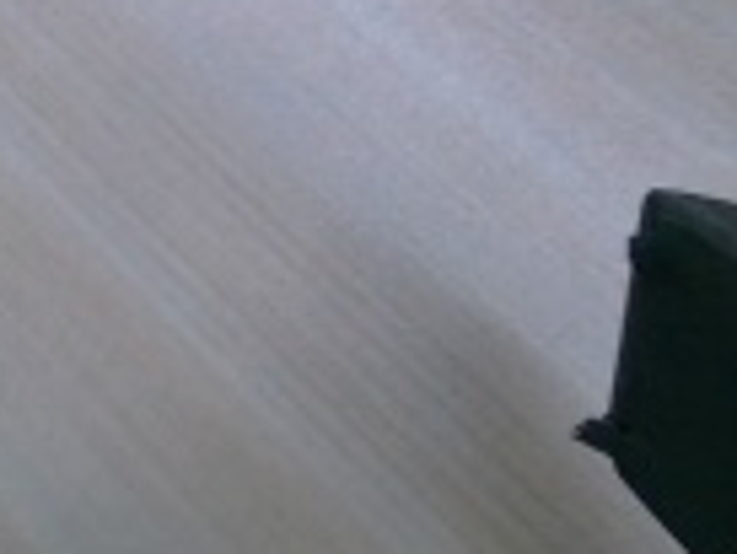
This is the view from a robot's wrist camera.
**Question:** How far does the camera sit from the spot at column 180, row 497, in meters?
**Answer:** 0.148 meters

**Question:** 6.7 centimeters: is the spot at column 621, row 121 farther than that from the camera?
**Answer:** Yep

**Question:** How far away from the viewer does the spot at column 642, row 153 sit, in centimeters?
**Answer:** 15.2 centimeters

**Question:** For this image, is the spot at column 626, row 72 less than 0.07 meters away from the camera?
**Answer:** Nope

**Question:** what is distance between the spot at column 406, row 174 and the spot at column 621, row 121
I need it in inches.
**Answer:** 1.0 inches

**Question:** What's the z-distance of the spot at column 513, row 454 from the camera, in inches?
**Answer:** 5.8 inches

